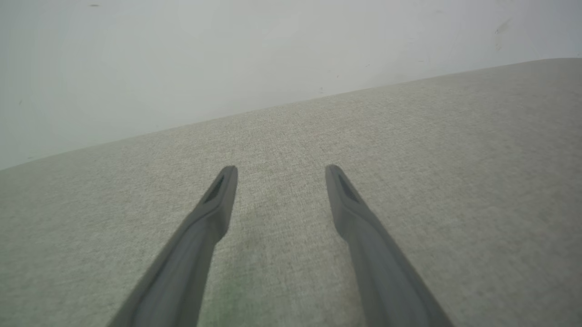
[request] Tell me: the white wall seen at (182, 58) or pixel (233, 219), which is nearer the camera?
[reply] Going with pixel (233, 219).
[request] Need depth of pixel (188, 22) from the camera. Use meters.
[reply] Around 0.378 m.
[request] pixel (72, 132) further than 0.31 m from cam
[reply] Yep.
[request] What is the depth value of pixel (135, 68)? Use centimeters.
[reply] Around 39.6 cm.
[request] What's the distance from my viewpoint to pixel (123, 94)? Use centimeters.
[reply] I'd estimate 41.3 cm.
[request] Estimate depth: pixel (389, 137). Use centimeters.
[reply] Estimated at 18.2 cm.
